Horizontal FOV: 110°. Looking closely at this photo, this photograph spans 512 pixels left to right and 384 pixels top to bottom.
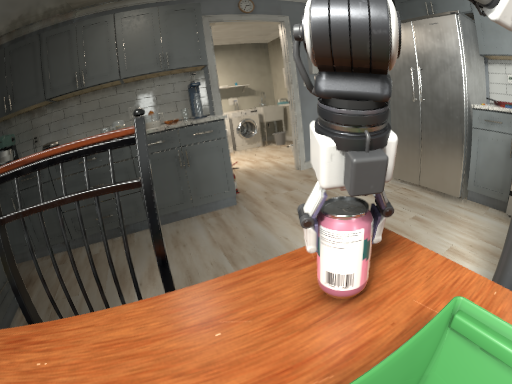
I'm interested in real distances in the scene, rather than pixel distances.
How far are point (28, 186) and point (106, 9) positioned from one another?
2.02 metres

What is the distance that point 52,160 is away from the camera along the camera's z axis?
1.717 ft

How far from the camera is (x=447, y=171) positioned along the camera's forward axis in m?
2.06

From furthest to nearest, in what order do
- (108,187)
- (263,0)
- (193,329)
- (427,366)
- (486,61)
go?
(263,0) > (486,61) > (108,187) > (193,329) > (427,366)

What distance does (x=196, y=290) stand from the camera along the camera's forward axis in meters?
0.35

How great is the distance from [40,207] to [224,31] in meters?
4.90

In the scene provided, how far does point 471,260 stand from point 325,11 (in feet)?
5.95

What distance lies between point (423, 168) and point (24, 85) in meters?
4.09

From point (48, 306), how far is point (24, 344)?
5.449 ft

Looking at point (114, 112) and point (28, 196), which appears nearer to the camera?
point (28, 196)

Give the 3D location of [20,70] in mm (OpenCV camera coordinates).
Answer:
(-2311, -1192, 1677)

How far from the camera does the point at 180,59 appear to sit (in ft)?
7.70

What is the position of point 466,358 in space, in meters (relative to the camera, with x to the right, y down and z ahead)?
(0.136, 0.107, 0.108)

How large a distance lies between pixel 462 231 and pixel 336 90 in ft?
6.80

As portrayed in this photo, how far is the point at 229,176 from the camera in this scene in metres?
2.56

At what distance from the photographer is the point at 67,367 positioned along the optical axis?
0.694 ft

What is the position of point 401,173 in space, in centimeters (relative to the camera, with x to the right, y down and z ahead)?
(160.4, -20.4, 262.3)

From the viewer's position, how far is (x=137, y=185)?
1.859 ft

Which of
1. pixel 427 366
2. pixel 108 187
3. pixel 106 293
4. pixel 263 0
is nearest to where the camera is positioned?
pixel 427 366

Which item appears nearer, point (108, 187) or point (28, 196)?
point (108, 187)

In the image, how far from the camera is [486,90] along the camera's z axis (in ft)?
6.26

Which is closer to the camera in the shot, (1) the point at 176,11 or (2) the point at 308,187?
(1) the point at 176,11

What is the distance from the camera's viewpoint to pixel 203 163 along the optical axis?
2.43 m
